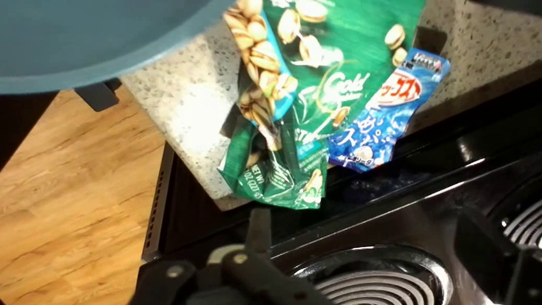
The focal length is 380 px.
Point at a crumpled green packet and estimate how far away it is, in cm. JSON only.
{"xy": [345, 58], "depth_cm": 26.4}
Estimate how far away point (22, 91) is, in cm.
16.1
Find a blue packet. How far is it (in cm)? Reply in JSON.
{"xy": [390, 113], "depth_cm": 31.8}
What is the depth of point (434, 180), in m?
0.33
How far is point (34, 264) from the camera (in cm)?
156.4
